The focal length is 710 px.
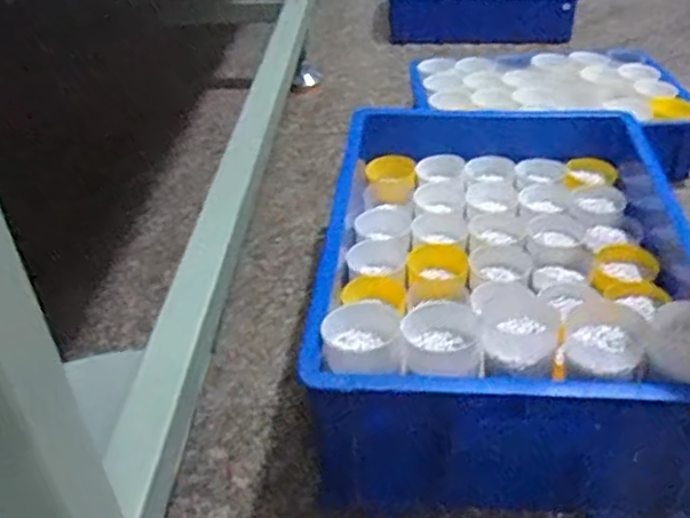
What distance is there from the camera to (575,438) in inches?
25.19

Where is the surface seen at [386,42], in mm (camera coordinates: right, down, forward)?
(89, -468, 1510)

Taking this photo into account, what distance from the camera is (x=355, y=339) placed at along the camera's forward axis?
0.59 meters

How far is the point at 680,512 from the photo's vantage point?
0.58 meters

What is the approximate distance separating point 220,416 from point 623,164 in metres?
0.57

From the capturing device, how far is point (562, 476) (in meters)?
0.63

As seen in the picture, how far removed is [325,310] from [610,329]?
0.23 meters

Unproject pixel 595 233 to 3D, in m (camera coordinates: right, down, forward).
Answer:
(0.280, -0.028, 0.776)

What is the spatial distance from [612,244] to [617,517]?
0.29m

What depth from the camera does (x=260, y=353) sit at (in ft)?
2.59

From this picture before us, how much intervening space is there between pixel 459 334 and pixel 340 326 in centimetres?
9.8

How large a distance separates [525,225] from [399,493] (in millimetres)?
330

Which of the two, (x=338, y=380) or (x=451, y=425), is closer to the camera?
(x=338, y=380)

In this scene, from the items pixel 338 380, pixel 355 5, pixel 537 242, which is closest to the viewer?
pixel 338 380

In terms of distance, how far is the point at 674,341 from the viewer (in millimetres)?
537

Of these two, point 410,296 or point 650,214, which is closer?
point 410,296

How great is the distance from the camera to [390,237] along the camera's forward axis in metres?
0.79

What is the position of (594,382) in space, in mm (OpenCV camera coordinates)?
(185, 92, 519)

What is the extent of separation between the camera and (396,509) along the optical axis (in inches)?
24.78

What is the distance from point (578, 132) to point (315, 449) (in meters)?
0.51

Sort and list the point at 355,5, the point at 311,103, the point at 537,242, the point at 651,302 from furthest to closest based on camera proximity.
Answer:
the point at 355,5 > the point at 311,103 > the point at 537,242 > the point at 651,302

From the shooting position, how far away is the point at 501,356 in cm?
54.7

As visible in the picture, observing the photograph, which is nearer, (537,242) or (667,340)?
(667,340)
